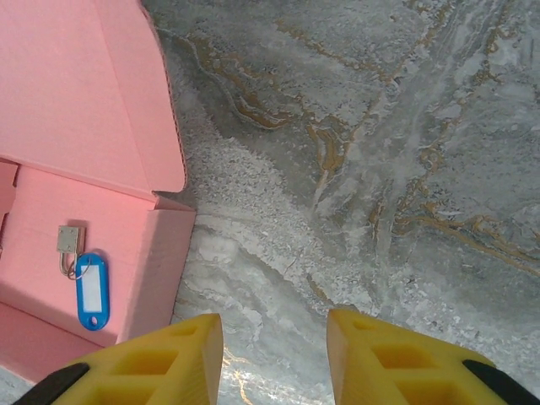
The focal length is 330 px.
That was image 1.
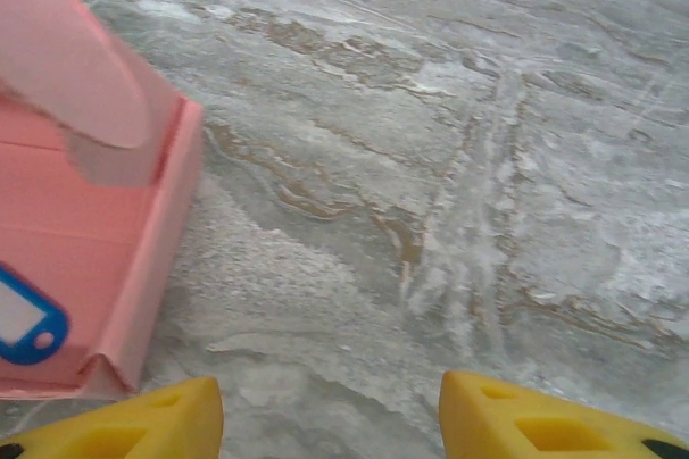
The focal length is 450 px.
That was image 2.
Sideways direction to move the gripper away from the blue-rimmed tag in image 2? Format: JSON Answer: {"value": "right"}
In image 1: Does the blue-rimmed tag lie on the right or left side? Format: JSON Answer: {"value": "left"}
